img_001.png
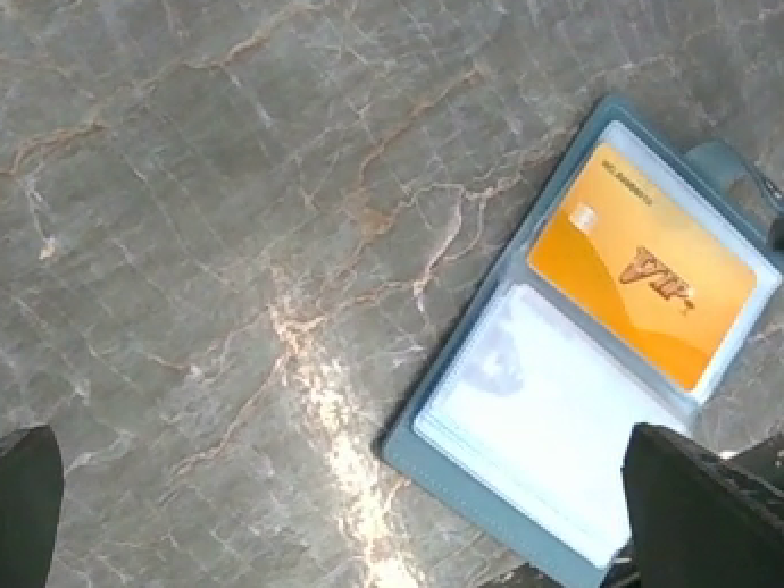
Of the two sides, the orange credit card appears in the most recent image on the right.
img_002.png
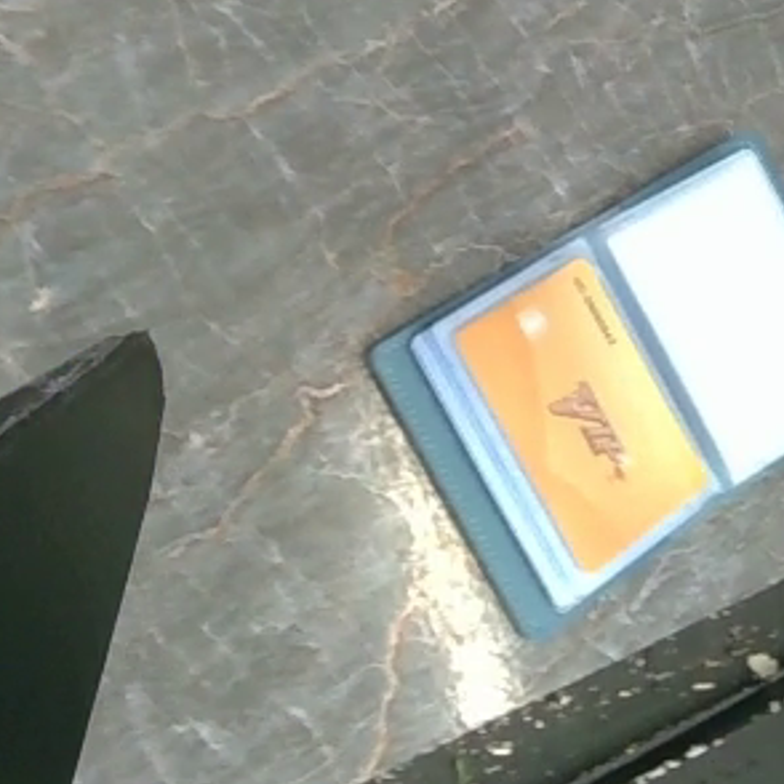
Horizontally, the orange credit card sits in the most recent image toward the right.
